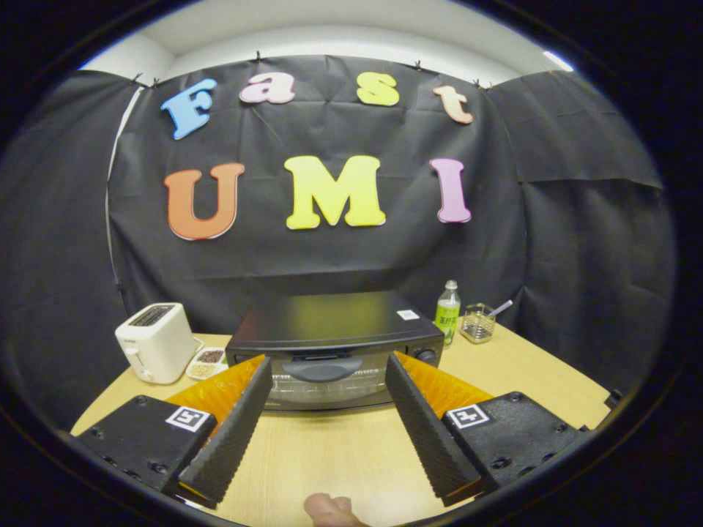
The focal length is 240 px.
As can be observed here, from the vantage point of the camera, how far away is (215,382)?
0.313 ft

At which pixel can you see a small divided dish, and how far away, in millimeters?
(207, 362), 441 millimeters

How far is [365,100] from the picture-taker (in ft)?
2.721

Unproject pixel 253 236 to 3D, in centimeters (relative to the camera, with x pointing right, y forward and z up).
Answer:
(-32.3, 74.1, 10.4)

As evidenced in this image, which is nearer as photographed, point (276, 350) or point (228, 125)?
point (276, 350)

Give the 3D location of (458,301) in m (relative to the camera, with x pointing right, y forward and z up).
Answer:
(0.263, 0.541, -0.104)

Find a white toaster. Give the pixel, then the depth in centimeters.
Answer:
(156, 342), 32.9 centimeters

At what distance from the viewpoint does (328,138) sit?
2.653ft

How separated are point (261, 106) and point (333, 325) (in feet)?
3.255

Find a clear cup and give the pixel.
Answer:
[477, 323]

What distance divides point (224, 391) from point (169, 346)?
0.447m

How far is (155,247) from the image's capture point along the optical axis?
0.641 metres

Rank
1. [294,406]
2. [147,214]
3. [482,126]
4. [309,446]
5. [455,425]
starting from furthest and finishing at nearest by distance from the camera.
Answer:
[482,126]
[147,214]
[294,406]
[309,446]
[455,425]

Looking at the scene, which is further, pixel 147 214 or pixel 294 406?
pixel 147 214

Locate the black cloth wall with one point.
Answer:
(52,242)

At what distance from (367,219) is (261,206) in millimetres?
368

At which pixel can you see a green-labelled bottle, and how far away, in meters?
(447, 313), 0.534 meters

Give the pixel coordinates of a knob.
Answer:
(426, 356)

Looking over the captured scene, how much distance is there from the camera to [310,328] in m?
0.348

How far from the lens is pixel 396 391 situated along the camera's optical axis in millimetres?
119

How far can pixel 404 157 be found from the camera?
866 mm

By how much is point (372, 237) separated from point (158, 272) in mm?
782

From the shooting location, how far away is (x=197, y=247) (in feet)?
2.273
